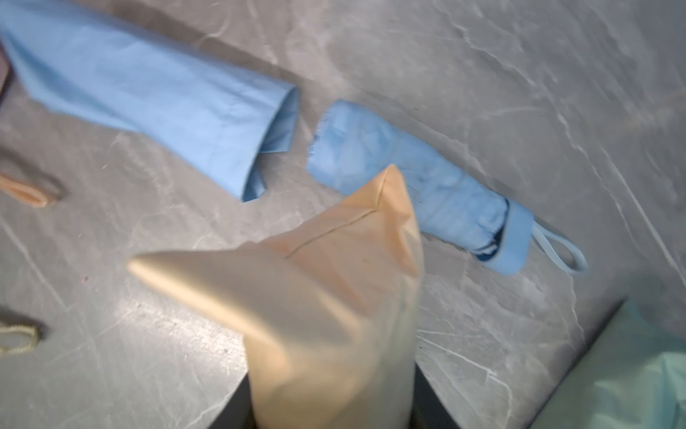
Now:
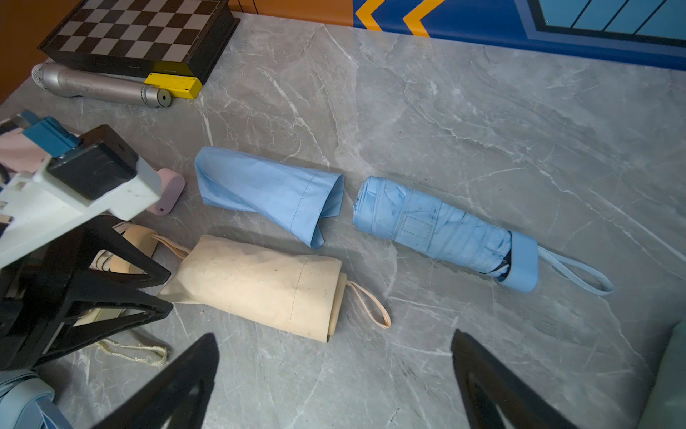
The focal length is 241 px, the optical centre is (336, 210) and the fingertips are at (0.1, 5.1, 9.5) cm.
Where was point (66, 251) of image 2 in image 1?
out of view
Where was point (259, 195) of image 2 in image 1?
[145, 110]
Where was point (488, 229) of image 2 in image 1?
[485, 198]
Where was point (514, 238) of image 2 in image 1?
[511, 213]
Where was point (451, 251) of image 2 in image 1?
[435, 225]
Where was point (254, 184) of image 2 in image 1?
[134, 88]
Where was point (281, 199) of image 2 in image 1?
[186, 122]
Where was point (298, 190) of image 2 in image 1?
[217, 109]
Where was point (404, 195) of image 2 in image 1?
[387, 140]
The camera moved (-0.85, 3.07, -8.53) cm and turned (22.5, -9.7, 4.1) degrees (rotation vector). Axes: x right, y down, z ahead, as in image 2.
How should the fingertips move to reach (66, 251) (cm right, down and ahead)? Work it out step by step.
In image 1: out of view, so can't triangulate
Depth: about 16.4 cm
Right of the camera: about -18.5 cm
Down from the camera: about 2.6 cm
From the fingertips = (right, down, depth) - fingertips = (-18.5, 2.6, 16.4) - (0.1, 5.1, 9.5) = (-18.6, -2.5, 6.9) cm
Between the fingers? no
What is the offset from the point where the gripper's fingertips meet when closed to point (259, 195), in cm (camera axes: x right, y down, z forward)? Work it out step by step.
In image 1: (145, 110)
Lens distortion: small
With the camera's turn undone = (145, 110) rotated by (-22.5, 9.7, -4.1) degrees = (211, 225)
Disparity in x = 211 - 259 = -48 px
Pixels from centre = 211 - 336 = -125 px
Depth = (focal length * move right - pixels from centre * move ahead) / disparity = (241 * (-0.85) - (-125) * (-8.53)) / (-48) = (-204.85 - 1066.25) / (-48) = -1271.1 / (-48) = 26.5 cm
Right of the camera = (x - centre x) * depth / focal length = (259 - 336) * 26.5 / 241 = -8.5 cm
Down from the camera = (y - centre y) * depth / focal length = (195 - 210) * 26.5 / 241 = -1.6 cm
From the fingertips = (right, down, depth) - fingertips = (-8.5, -1.6, 26.5) - (0.1, 5.1, 9.5) = (-8.6, -6.7, 17.0) cm
Between the fingers? no
